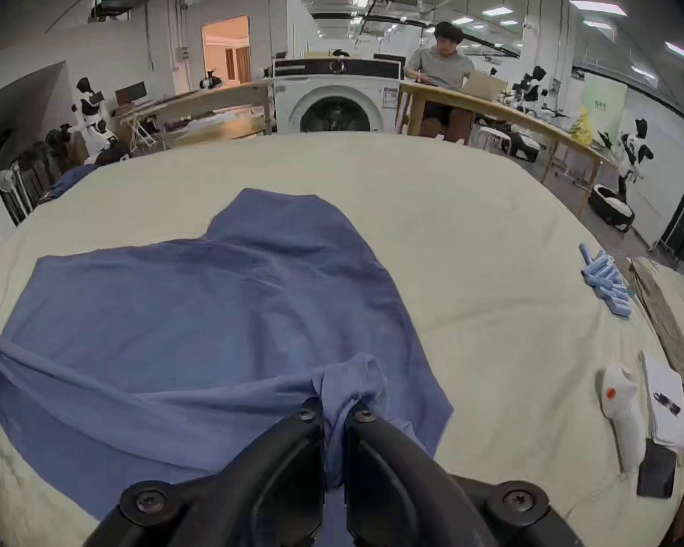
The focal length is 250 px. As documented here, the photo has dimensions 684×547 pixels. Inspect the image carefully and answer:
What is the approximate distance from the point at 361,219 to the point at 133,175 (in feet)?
2.359

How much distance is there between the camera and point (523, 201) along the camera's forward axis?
475 mm

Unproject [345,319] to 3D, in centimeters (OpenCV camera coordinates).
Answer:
(0.4, 3.9, 21.4)

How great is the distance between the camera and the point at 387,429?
74 mm

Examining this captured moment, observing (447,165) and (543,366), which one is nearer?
(543,366)

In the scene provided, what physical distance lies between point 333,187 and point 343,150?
228 millimetres

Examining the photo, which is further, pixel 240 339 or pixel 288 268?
pixel 288 268

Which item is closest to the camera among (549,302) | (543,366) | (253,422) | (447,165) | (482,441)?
(253,422)

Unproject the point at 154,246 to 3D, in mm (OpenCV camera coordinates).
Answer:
(-239, -39, 264)

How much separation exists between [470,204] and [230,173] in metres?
0.481

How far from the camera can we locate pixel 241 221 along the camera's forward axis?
0.853 feet

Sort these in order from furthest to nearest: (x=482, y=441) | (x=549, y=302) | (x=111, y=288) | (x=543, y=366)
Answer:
(x=549, y=302) > (x=111, y=288) > (x=543, y=366) > (x=482, y=441)

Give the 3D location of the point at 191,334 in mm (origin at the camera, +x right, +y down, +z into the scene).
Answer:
(-135, 54, 196)

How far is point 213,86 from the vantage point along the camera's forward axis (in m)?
2.391

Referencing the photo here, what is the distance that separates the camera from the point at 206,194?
409mm

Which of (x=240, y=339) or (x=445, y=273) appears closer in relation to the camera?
(x=240, y=339)

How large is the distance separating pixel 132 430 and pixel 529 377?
1.082 feet

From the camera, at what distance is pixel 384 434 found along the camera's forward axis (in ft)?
0.239

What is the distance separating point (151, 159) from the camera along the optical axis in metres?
0.654

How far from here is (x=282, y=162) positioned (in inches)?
20.54

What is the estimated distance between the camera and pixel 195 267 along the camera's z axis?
246 millimetres

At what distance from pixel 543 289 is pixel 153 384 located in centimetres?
45.5

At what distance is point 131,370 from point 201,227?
228mm
